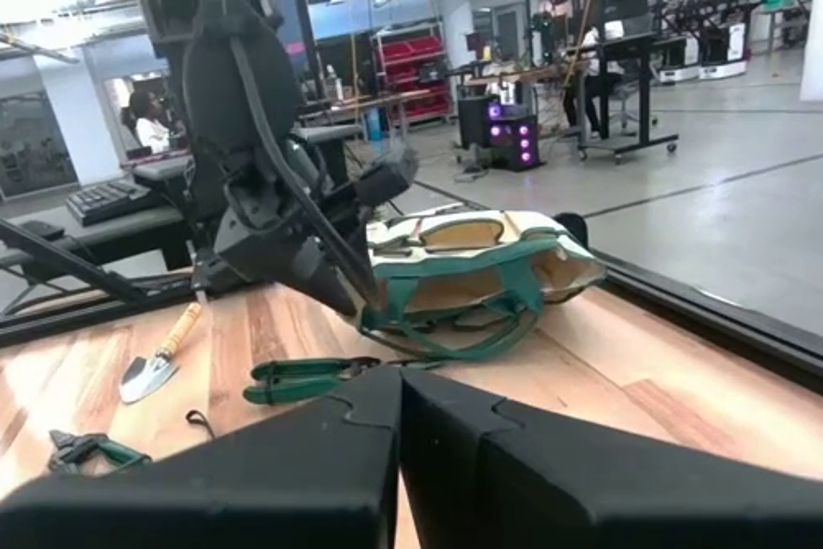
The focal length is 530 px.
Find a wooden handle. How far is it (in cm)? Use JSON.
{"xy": [170, 346], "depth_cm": 57.6}
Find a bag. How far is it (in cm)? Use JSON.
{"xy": [472, 268], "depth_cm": 44.0}
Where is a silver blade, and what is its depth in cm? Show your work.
Position in the image: (147, 380)
Endpoints: (122, 400), (164, 358)
Span in the image = √((164 − 122)² + (400 − 358)²) = 59 px
Real span ≈ 6.0 cm
Depth = focal length × real span / span in the image = 530 × 6.0 / 59 = 53.9 cm
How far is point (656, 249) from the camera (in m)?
2.713
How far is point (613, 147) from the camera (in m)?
4.418
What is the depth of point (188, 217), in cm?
103.3
